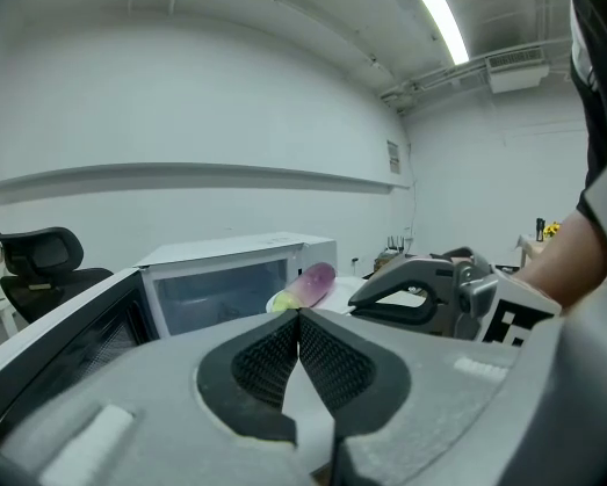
The camera is separated from the spot at column 396, row 175 by 2.6 metres.
The camera sees the eggplant at column 309, row 283 at a depth of 0.2 metres.
The range offset of the spot at column 362, row 216 beyond the spot at column 363, row 151 is 0.3 metres.
The depth of the spot at column 281, row 202 is 1.6 metres.
